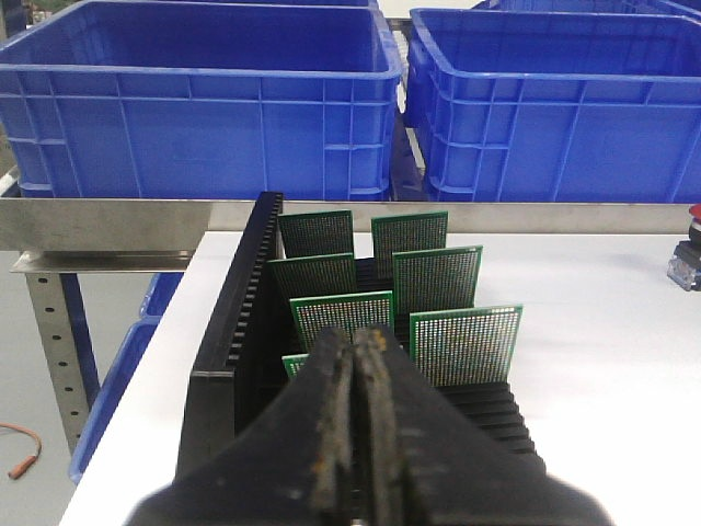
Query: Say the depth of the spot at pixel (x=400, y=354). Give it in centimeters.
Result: 10.6 cm.
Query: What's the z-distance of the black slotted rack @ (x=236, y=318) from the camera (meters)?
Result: 0.294 m.
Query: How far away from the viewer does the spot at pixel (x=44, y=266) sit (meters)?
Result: 0.637 m.
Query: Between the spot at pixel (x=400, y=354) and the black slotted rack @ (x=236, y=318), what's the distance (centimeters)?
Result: 20.3 cm.
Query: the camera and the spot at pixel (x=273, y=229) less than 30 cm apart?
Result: No.
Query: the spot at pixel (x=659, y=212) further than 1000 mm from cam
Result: No.
